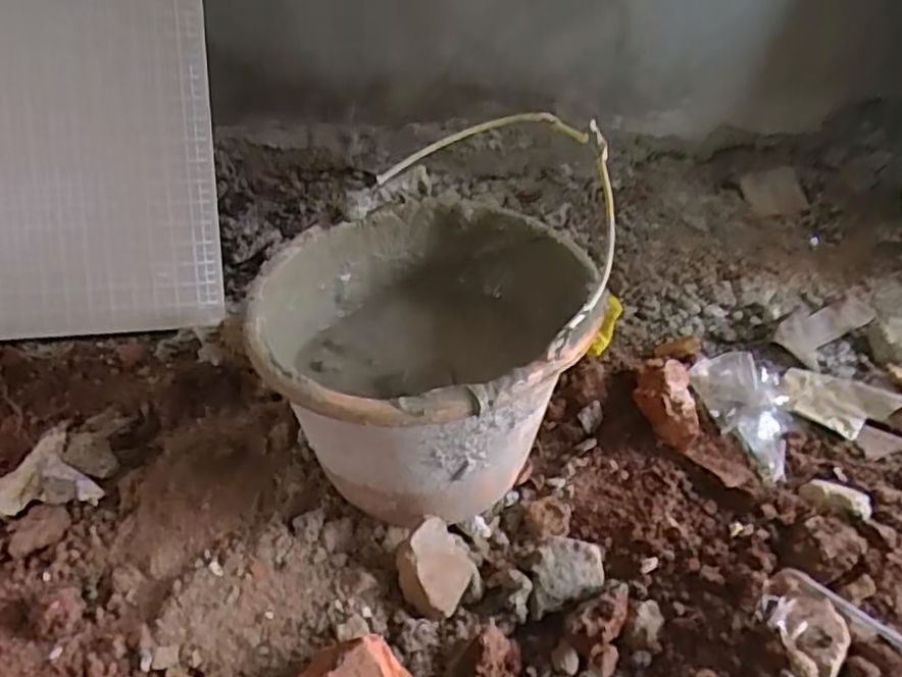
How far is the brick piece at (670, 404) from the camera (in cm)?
73.3
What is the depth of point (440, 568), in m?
0.564
